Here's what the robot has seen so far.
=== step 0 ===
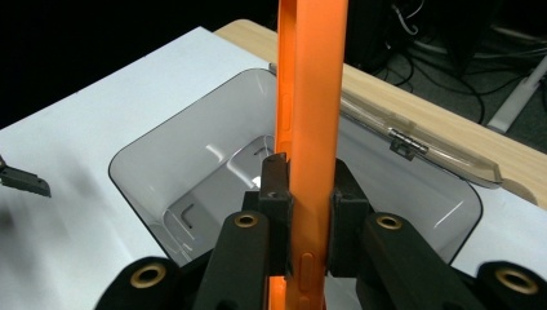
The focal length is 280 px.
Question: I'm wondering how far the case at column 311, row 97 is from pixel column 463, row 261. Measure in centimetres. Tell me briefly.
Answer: Somewhere around 25.9 centimeters.

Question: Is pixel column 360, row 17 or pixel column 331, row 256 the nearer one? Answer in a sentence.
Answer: Pixel column 331, row 256 is the nearer one.

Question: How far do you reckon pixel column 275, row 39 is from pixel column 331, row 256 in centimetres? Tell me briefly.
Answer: Roughly 52.3 centimeters in a straight line.

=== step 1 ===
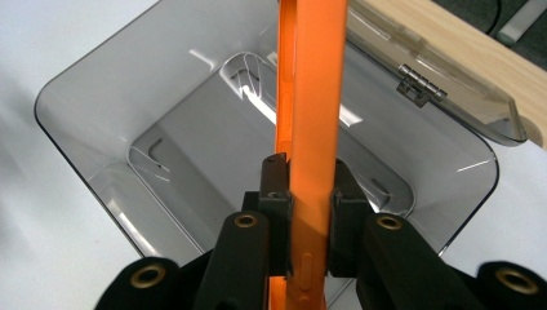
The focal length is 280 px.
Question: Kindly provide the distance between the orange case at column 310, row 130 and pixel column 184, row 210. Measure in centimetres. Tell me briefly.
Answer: approx 19.8 centimeters

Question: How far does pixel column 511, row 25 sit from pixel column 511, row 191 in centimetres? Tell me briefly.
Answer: Straight line: 131.1 centimeters.

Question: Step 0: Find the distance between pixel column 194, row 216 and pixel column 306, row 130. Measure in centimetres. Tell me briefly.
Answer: roughly 25.1 centimeters

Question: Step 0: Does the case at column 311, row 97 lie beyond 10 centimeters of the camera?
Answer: No

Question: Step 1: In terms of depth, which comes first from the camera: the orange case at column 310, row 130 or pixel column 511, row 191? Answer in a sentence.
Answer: Pretty sure it's the orange case at column 310, row 130.

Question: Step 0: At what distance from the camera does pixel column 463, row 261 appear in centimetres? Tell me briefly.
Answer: Approximately 24.5 centimeters.

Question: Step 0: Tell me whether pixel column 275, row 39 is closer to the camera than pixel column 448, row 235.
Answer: No

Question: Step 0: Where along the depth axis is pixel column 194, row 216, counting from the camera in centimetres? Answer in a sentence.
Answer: The camera is 29.6 centimeters from pixel column 194, row 216.

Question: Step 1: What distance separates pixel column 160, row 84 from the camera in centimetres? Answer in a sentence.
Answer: The depth is 24.8 centimeters.

